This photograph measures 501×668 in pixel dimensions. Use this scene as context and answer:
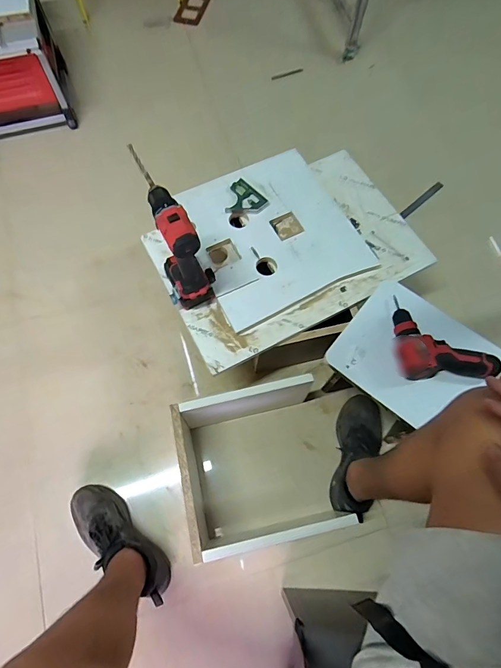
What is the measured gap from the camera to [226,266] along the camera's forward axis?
0.87 m

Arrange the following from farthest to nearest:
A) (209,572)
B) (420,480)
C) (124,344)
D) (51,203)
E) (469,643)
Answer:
(51,203)
(124,344)
(209,572)
(420,480)
(469,643)

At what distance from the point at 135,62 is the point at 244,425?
1.42 metres

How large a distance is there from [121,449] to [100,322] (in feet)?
1.26

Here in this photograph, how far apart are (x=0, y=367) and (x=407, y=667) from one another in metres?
1.06

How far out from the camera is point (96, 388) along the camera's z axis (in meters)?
1.01

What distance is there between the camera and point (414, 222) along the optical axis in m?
2.04

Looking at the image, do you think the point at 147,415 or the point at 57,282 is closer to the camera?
the point at 147,415

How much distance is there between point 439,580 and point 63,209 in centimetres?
135.1

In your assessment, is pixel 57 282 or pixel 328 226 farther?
pixel 57 282

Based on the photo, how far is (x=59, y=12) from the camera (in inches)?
59.37

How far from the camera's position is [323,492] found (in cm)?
91.5

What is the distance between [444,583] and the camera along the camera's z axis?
1.518 feet

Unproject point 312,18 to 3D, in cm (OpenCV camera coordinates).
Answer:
(26.0, -133.3, 161.7)

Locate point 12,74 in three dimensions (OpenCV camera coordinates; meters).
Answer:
(-0.700, -0.765, 1.094)

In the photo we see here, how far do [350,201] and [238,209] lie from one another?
292 mm

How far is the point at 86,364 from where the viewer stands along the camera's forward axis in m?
1.06

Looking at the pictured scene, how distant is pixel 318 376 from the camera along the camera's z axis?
1.04 meters

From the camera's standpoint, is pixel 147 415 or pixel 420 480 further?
pixel 147 415

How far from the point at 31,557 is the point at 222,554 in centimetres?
48.3

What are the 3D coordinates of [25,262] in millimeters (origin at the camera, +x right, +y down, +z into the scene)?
(-685, -220, 1127)

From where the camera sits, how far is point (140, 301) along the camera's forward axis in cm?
115.9

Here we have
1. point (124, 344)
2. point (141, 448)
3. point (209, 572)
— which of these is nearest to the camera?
point (209, 572)
